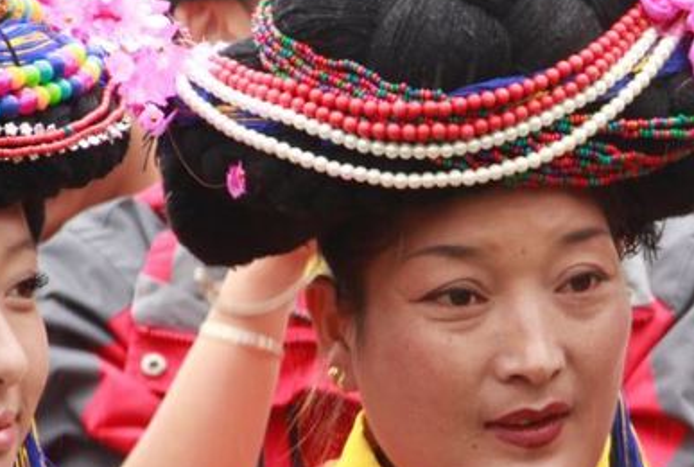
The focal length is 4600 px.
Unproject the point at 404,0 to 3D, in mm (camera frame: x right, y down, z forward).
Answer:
(74, -300, 5945)

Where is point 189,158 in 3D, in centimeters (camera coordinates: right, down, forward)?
(-21, -10, 628)

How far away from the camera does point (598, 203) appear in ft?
20.2

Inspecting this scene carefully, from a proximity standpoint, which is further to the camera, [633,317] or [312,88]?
[633,317]

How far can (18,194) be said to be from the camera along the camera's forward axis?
5.63 meters

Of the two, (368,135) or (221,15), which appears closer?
(368,135)

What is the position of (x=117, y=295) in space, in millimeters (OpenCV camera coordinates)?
(-404, 109, 8115)

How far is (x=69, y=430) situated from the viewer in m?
7.79

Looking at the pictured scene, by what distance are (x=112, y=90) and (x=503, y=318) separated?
0.59m

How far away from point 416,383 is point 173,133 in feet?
1.72

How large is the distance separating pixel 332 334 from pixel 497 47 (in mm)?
752

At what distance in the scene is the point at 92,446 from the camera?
780cm

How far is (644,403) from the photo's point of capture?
7.58m

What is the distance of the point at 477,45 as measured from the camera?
5884 mm

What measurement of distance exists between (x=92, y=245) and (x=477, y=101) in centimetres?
252

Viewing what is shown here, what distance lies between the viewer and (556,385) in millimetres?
5958

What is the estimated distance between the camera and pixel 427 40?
587cm

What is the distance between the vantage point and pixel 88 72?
5763mm

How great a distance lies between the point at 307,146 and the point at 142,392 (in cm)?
184

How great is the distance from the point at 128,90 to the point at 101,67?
9cm
